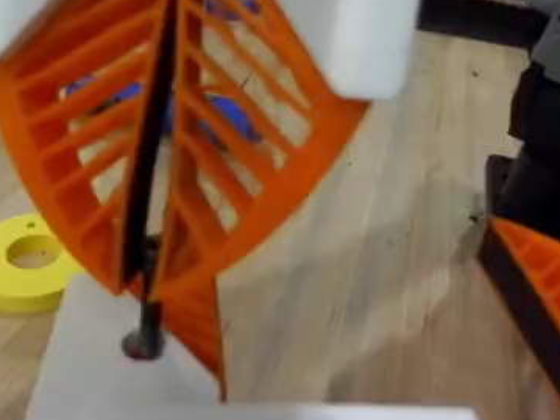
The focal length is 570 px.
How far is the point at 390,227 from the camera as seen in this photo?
48.9cm

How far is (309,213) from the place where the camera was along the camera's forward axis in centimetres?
48.9

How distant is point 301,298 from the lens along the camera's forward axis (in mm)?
406

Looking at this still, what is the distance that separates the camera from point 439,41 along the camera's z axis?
0.91 meters

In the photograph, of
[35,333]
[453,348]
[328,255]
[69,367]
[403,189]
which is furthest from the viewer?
[403,189]

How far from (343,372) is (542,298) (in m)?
0.19

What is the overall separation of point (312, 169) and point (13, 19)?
80 mm

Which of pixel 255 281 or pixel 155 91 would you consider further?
pixel 255 281

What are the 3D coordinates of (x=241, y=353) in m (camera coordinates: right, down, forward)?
(-0.025, 0.090, 0.357)

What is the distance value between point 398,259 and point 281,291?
0.341 ft

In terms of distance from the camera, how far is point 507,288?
19.8 centimetres

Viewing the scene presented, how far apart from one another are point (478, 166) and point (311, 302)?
0.28 meters

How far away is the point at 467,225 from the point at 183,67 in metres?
0.42

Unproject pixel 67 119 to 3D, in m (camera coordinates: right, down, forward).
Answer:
(-0.057, -0.024, 0.147)

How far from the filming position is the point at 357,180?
545 mm

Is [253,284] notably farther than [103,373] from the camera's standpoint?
Yes

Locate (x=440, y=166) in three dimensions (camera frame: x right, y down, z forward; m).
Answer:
(0.158, -0.044, 0.586)

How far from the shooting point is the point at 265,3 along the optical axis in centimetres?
12.8

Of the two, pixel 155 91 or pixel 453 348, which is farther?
pixel 453 348

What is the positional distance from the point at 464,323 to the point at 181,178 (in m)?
0.32

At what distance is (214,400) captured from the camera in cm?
13.0

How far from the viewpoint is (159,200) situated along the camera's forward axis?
0.47 m

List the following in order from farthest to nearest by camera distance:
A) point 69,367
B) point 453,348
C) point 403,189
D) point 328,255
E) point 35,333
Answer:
point 403,189
point 328,255
point 453,348
point 35,333
point 69,367
